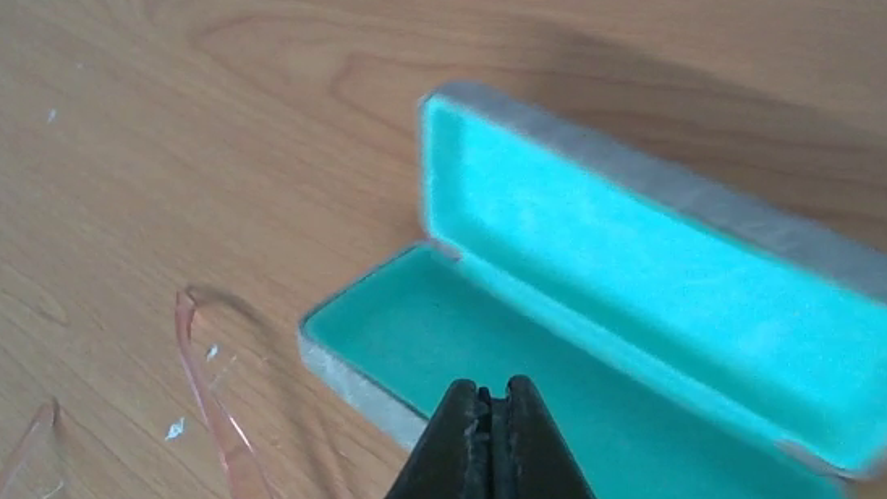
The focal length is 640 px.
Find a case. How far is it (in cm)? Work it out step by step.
Location: (729, 357)
Edges: (428, 241), (878, 464)
Apparent size = √((878 − 428)² + (464 − 241)²) = 502 px
Physical size ≈ 15.6 cm
Distance from the camera = focal length × physical size ÷ apparent size = 640 × 15.6 ÷ 502 = 19.9 cm
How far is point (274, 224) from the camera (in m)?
0.292
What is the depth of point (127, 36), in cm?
37.2
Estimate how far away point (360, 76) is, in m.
0.292
